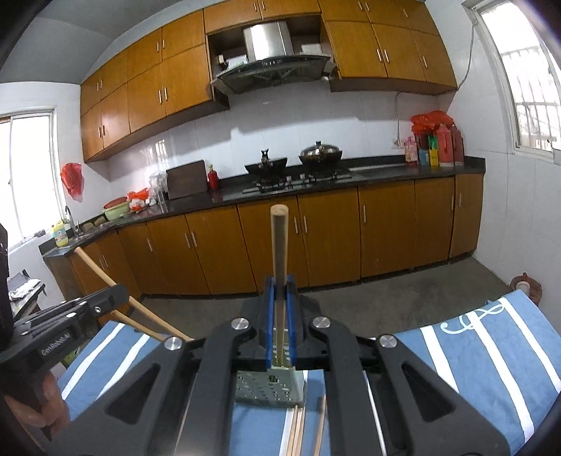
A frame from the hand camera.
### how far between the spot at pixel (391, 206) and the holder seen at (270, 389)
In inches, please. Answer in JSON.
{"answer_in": 51.8}

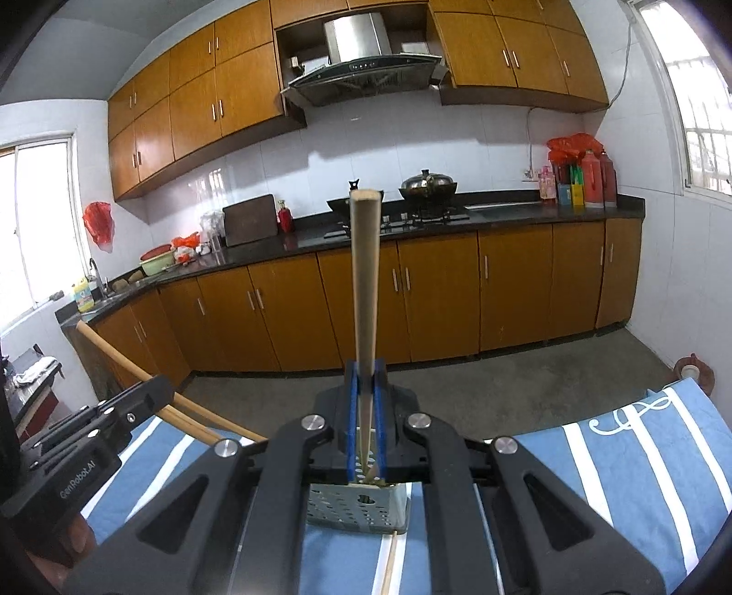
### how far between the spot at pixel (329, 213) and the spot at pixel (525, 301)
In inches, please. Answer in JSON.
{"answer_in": 51.2}

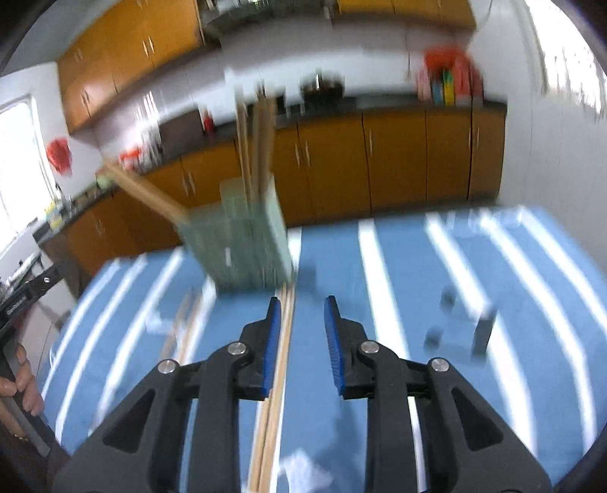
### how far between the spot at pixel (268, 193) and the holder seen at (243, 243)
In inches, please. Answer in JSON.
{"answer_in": 2.8}

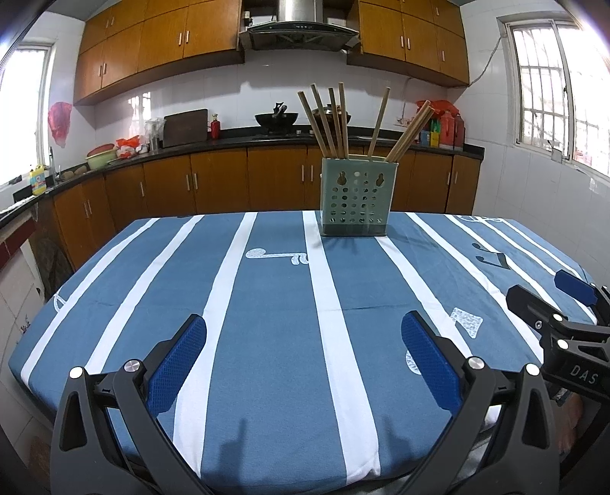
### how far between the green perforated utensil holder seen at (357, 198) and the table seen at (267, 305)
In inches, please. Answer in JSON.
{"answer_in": 9.6}

